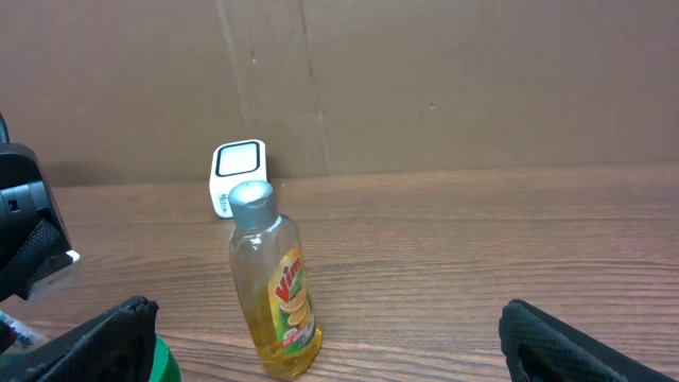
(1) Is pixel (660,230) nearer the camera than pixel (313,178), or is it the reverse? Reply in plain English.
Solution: Pixel (660,230) is nearer.
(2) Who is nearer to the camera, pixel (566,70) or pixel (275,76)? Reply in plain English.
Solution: Closer: pixel (566,70)
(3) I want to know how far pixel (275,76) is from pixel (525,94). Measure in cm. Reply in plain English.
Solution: The distance is about 40.8 cm.
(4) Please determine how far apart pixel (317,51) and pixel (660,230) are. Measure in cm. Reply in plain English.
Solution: About 51.5 cm, straight-line.
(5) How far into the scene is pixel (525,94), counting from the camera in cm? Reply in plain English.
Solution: Its depth is about 52.7 cm.
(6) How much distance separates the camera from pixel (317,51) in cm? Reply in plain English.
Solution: Estimated at 56.3 cm.
